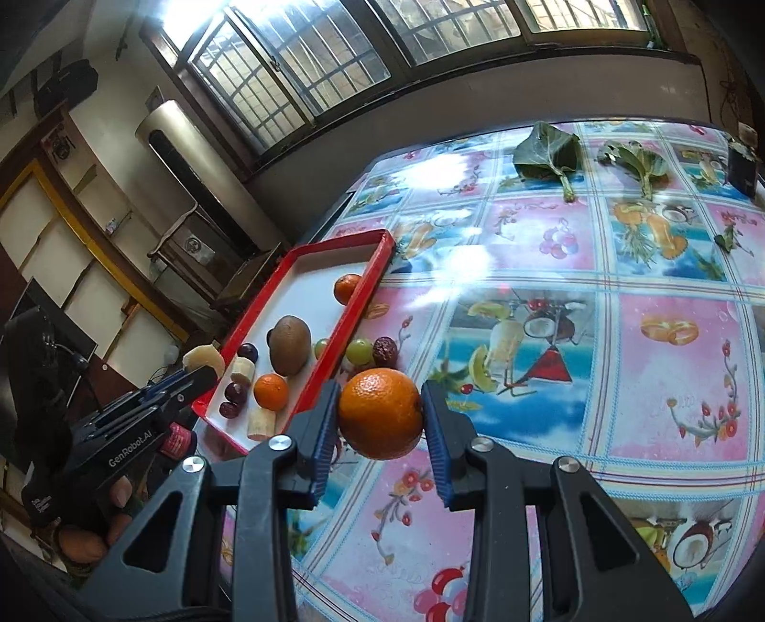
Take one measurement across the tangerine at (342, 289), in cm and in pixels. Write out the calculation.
Actual size ≈ 3.1 cm
Endpoints: (337, 300), (351, 273)
Size in the image = √((351 - 337)² + (300 - 273)²) = 30 px
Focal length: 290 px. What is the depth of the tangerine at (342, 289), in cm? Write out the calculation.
Depth = focal length · actual size / size in the image = 290 · 3.1 / 30 = 30.0 cm
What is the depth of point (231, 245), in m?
1.612
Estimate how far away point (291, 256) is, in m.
0.448
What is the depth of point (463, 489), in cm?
6.3
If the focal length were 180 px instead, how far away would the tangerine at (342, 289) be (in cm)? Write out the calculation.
Depth = focal length · actual size / size in the image = 180 · 3.1 / 30 = 18.6 cm
